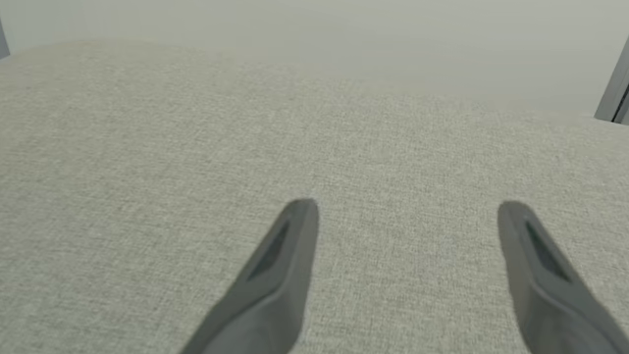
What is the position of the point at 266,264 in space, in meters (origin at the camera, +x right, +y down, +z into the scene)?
(-0.008, 0.015, 0.089)

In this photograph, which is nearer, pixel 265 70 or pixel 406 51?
pixel 265 70

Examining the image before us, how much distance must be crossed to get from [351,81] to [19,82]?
0.238m

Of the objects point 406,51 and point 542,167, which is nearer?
point 542,167

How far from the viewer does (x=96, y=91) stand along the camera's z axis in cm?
36.9

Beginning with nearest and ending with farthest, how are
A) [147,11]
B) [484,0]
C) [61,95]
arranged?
[61,95]
[484,0]
[147,11]

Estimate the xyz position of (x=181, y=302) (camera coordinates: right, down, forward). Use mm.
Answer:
(-53, 51, 209)

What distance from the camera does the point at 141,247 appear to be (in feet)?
0.770

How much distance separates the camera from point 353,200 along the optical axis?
0.858 feet

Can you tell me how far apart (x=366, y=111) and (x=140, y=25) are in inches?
22.99

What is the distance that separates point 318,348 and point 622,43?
0.638 m

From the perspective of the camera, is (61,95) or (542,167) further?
(61,95)

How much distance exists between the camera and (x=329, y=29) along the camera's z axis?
722 millimetres

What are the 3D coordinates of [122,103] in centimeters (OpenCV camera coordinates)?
(-12.5, -4.9, 35.3)

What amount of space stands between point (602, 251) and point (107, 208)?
250 millimetres

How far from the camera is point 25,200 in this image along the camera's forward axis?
26.2cm

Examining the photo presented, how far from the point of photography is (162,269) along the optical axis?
0.224 metres

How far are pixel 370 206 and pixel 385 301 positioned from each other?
64 millimetres

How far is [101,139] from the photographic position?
310mm

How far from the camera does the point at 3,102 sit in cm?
35.6

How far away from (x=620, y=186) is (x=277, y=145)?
0.222 metres

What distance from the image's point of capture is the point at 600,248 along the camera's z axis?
0.753 feet

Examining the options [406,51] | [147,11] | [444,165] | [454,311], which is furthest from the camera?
[147,11]
